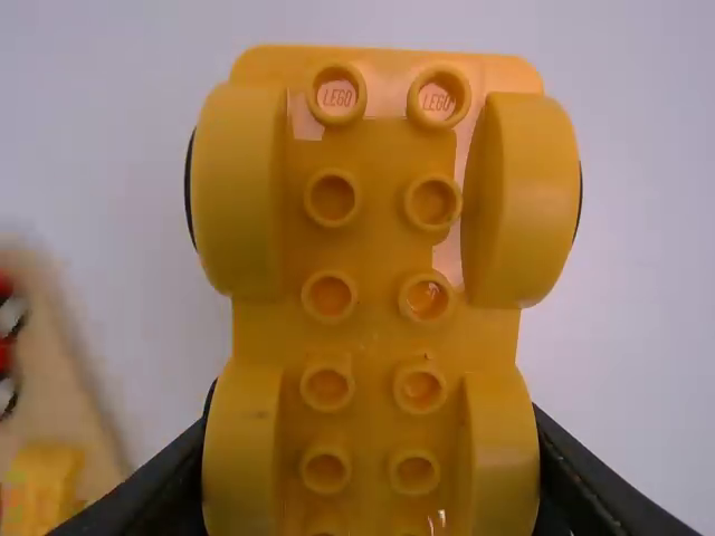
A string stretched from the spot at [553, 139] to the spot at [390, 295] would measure 1.5 in.
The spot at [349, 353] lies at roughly 3.2 in from the camera.
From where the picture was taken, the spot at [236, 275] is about 2.9 in away.
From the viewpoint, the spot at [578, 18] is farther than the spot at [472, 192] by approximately 6.7 in.
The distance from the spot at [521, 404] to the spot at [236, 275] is 2.1 in.
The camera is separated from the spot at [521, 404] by 3.0 in.
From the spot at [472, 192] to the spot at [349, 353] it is 1.4 in.
